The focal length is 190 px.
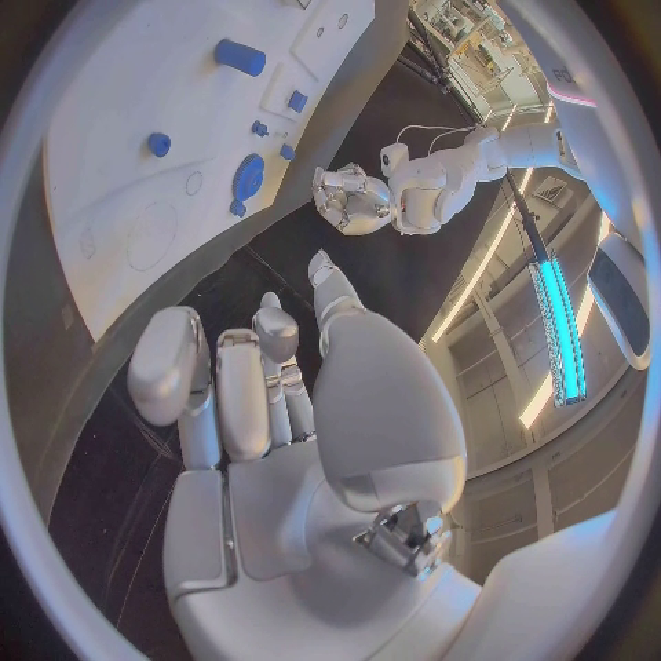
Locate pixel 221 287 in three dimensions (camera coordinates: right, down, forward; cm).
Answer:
(-42.1, -14.3, 68.3)

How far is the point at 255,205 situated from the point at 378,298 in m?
0.939

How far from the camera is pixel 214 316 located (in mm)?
651

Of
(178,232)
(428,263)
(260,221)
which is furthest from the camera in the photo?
(428,263)

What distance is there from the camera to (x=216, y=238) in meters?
0.262

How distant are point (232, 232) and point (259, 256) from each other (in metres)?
0.608

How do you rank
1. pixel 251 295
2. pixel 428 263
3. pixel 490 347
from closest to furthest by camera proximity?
pixel 251 295, pixel 428 263, pixel 490 347

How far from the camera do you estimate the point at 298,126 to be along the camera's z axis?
9.94 inches

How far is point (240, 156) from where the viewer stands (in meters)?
0.184

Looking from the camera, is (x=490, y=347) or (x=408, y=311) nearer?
(x=408, y=311)

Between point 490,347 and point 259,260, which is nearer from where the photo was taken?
point 259,260

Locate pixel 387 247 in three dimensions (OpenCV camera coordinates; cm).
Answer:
(38.3, -40.2, 103.4)

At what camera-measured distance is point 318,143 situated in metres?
0.390

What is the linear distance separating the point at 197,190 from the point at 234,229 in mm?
154

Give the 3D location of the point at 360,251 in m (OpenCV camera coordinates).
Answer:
(0.211, -0.370, 1.029)

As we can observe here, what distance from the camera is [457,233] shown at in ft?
3.361

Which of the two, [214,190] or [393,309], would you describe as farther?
[393,309]

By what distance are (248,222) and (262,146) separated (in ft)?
0.484

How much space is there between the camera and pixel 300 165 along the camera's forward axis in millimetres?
396

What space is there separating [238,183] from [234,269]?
59.8 centimetres

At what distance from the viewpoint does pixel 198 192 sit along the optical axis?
0.158 meters

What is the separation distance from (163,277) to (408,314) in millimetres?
1279

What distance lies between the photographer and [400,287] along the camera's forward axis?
3.677ft
